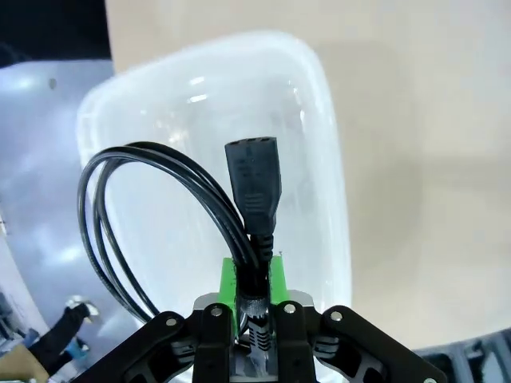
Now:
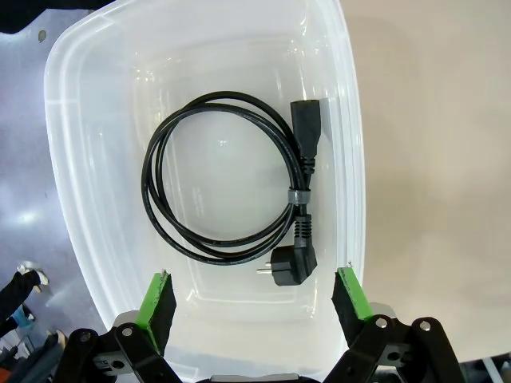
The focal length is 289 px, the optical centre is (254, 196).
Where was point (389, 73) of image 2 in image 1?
[347, 81]
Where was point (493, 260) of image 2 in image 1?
[491, 234]
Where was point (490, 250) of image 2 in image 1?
[486, 225]
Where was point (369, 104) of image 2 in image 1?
[334, 113]
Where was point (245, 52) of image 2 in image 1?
[218, 90]
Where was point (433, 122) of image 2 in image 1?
[399, 115]
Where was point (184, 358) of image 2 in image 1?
hidden
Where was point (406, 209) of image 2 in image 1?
[389, 200]
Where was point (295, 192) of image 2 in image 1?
moved
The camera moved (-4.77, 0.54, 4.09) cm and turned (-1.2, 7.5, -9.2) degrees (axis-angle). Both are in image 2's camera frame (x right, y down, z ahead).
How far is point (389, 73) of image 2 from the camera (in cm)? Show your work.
Same point in image 1: (347, 81)
Lens distortion: too large to triangulate
Estimated depth: about 22.5 cm
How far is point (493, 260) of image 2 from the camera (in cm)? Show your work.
Same point in image 1: (491, 234)
Lens distortion: too large to triangulate
Estimated depth: about 25.4 cm
